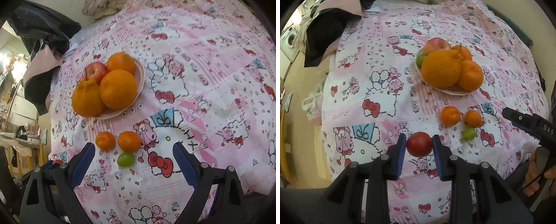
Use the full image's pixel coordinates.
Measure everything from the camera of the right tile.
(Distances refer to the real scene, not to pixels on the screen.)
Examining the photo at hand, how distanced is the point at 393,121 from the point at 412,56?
0.207 m

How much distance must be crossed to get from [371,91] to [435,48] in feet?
0.628

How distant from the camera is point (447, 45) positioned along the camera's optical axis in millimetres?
246

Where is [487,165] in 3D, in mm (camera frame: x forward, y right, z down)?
(61, 53, 42)

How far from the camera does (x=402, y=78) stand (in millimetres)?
259

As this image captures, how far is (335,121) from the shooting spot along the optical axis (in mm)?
181

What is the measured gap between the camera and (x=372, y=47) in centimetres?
27.9

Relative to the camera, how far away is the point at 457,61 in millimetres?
193

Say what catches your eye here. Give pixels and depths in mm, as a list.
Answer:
- red tomato (419,144): 118 mm
- patterned tablecloth (376,86): 245 mm

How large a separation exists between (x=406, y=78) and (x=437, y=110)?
111 millimetres

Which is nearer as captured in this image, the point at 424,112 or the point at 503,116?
the point at 503,116

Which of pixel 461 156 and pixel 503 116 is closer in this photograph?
pixel 503 116

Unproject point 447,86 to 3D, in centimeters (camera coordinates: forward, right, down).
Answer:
(22.3, 6.2, -5.3)

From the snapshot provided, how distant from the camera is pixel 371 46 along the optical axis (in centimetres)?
27.9

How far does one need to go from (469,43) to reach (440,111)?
36.1 cm

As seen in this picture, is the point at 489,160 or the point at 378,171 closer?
the point at 378,171

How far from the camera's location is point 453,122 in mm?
218

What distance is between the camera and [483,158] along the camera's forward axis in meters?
0.209
